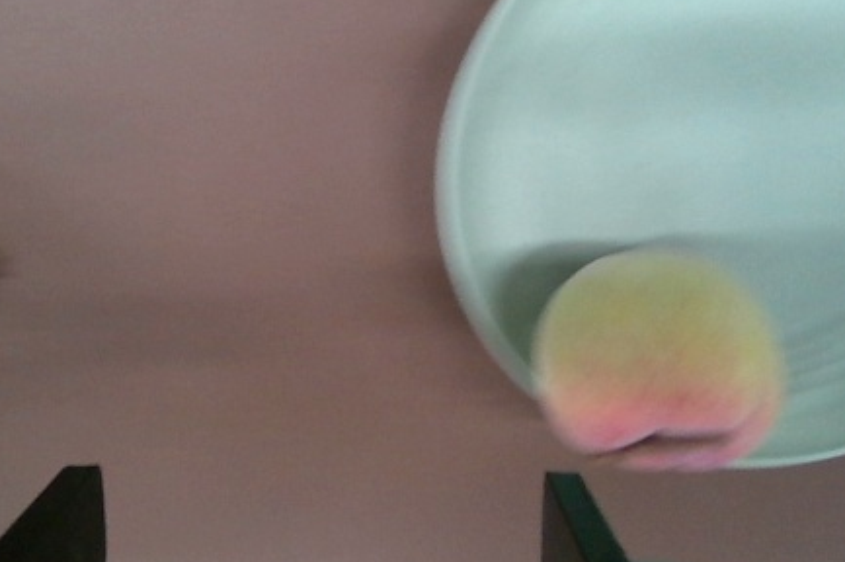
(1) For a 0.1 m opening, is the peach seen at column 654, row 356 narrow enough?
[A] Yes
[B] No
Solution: [A] Yes
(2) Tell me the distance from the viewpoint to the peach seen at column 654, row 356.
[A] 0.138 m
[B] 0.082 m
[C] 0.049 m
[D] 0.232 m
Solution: [D] 0.232 m
